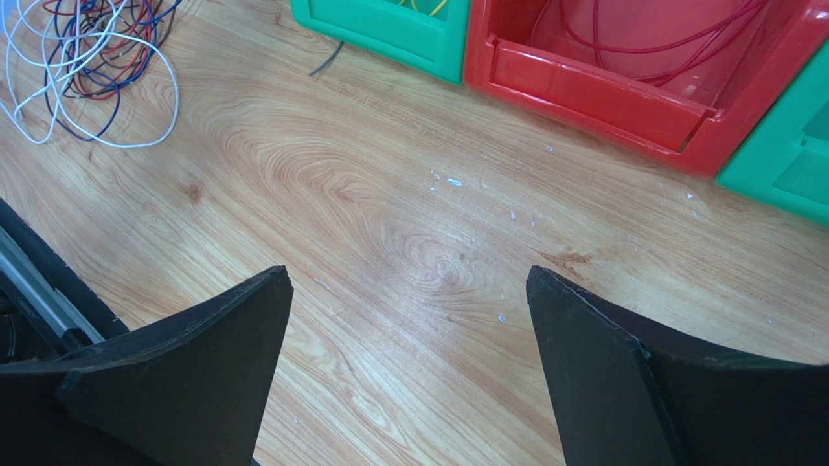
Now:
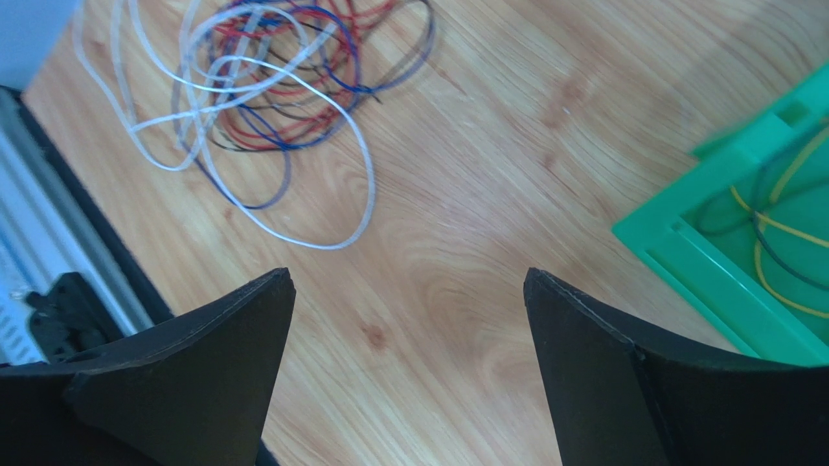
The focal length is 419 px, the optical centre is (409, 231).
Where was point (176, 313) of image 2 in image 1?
[56, 251]
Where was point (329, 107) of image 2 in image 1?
[142, 47]
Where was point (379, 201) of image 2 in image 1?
[183, 96]
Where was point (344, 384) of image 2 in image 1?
[178, 242]
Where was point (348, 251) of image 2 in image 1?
[168, 139]
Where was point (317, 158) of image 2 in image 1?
[143, 88]
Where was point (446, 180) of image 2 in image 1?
[221, 61]
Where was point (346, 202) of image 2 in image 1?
[164, 107]
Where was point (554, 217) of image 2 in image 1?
[287, 52]
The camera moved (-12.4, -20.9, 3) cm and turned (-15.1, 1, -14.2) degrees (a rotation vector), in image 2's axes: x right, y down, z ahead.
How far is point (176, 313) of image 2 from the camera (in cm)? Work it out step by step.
Match in image 1: (56, 251)
Lens distortion: small
Corrected for the turn = (56, 251) rotated by (15.1, -1, 14.2) degrees = (45, 44)
Parallax in y = 44 - 313 = -269 px
Pixels from centre = 44 - 231 = -187 px
Depth = (focal length * move down - pixels from centre * move ahead) / parallax = (419 * (-20.9) - (-187) * 3) / (-269) = (-8757.1 - (-561)) / (-269) = -8196.1 / (-269) = 30.5 cm
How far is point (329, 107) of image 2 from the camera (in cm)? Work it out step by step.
Match in image 1: (142, 47)
Lens distortion: small
Corrected for the turn = (142, 47) rotated by (15.1, -1, 14.2) degrees = (157, -189)
Parallax in y = -189 - 107 = -296 px
Pixels from centre = -189 - 231 = -420 px
Depth = (focal length * move down - pixels from centre * move ahead) / parallax = (419 * (-20.9) - (-420) * 3) / (-296) = (-8757.1 - (-1260)) / (-296) = -7497.1 / (-296) = 25.3 cm
